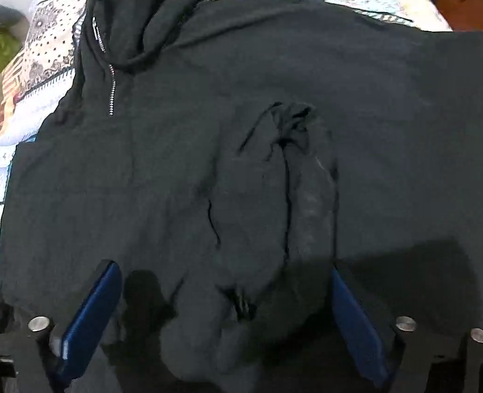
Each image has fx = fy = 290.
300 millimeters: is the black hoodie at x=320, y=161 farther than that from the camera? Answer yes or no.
no
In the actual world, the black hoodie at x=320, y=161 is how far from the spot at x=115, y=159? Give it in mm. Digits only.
169
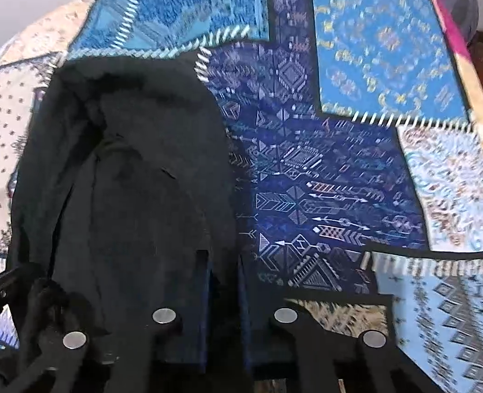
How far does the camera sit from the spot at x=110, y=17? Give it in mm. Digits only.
305
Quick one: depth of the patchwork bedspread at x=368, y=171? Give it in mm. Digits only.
224
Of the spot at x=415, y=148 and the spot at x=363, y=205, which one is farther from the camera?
spot at x=415, y=148
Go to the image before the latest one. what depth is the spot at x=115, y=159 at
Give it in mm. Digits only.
220
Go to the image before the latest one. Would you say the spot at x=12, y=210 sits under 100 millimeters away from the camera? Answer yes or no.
no
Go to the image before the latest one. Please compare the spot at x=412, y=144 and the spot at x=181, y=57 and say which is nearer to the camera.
spot at x=412, y=144
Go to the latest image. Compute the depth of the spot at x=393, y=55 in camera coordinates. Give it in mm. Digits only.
266
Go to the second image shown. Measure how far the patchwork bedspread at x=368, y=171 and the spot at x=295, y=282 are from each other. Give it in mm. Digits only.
126
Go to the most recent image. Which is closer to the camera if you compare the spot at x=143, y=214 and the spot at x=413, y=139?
spot at x=143, y=214
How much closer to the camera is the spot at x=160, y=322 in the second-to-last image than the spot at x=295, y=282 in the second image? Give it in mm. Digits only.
20
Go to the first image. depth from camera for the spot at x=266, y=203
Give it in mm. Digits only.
127
